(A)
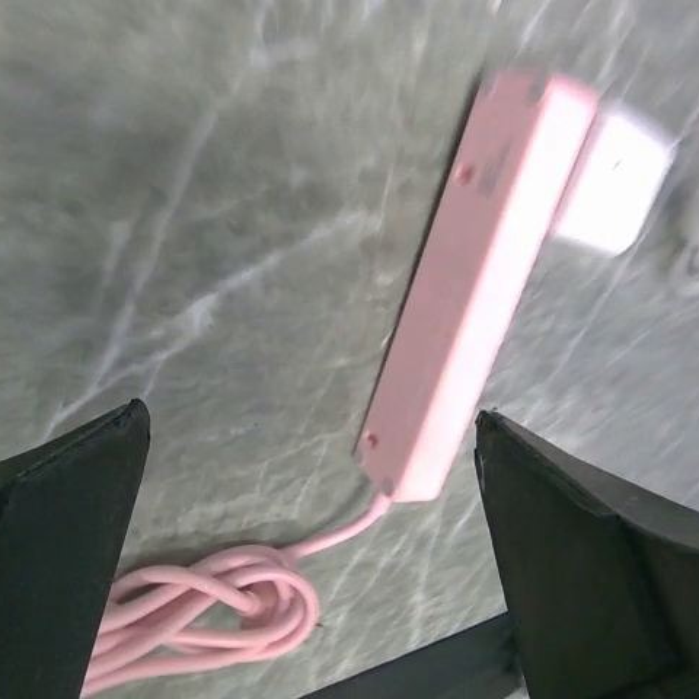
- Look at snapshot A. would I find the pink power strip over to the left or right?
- right
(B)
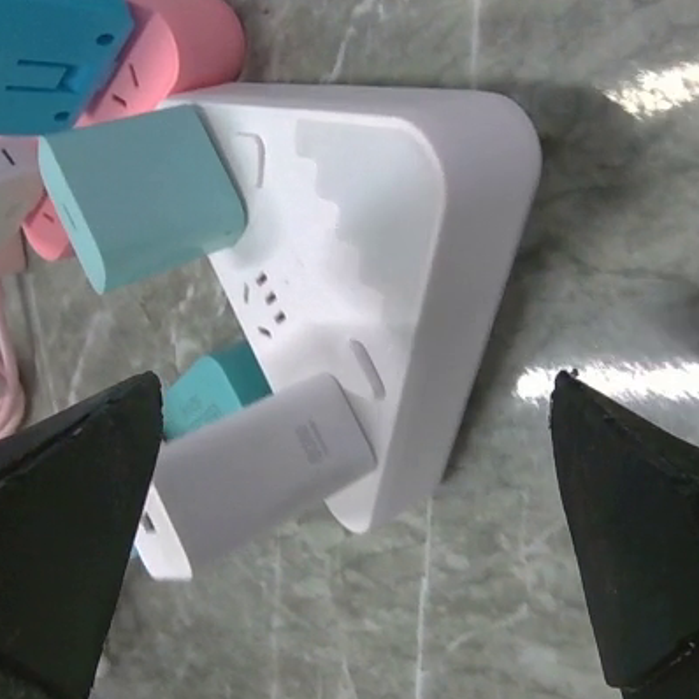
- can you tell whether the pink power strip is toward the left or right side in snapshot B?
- left
